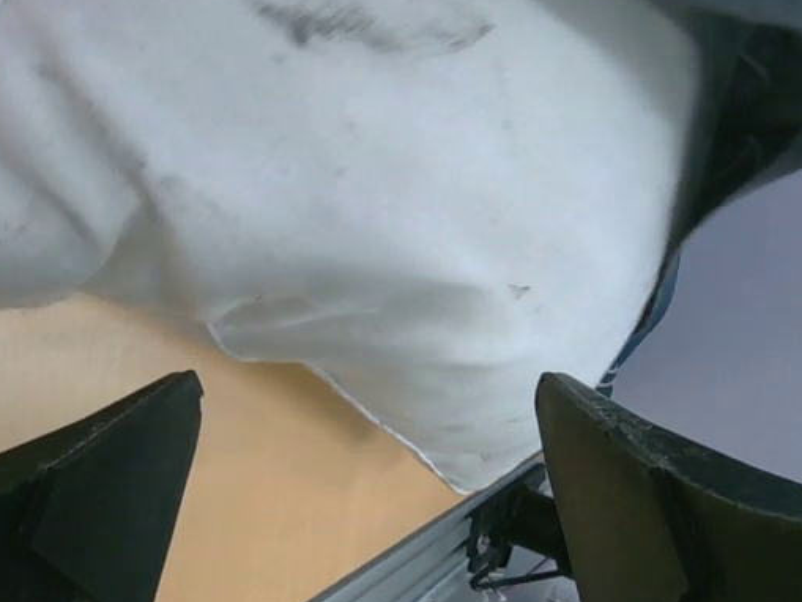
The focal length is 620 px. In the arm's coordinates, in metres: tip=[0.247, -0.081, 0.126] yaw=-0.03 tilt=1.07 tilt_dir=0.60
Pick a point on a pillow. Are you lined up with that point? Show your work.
Pillow: pixel (326, 166)
Going straight down, the gripper lands at: (91, 300)
Error right in the image ≈ 0.021 m
Error up in the image ≈ 0.048 m
Image right, in the arm's axes = (cos(yaw), sin(yaw)) = (cos(-0.03), sin(-0.03)) = (1.000, -0.030)
Image up, in the arm's axes = (-sin(yaw), cos(yaw)) = (0.030, 1.000)
Move = error right · image right + error up · image up = 0.021 · (1.000, -0.030) + 0.048 · (0.030, 1.000) = (0.022, 0.047) m
New position = tip + move = (0.247, -0.081) + (0.022, 0.047) = (0.269, -0.034) m
Length of the move = √(0.022² + 0.047²) = 0.052 m
Lined up (within 0.02 m)? 0.052 ≥ 0.02, so no
